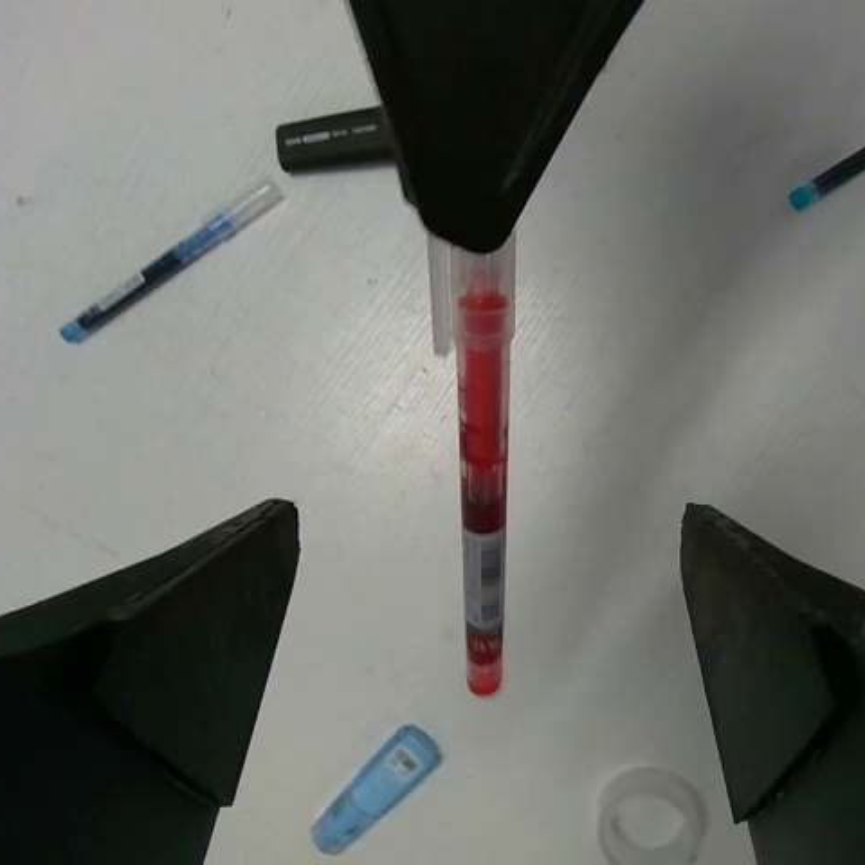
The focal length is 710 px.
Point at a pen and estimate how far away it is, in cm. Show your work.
Location: (245, 208)
Edges: (68, 341), (275, 185)
Span in pixels = sqrt((275 - 68)**2 + (341 - 185)**2) = 259 px
Real span ~ 14.1 cm
Depth = focal length * real span / span in pixels = 710 * 14.1 / 259 = 38.7 cm
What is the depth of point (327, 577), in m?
0.377
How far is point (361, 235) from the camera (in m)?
0.364
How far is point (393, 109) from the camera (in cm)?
9.1
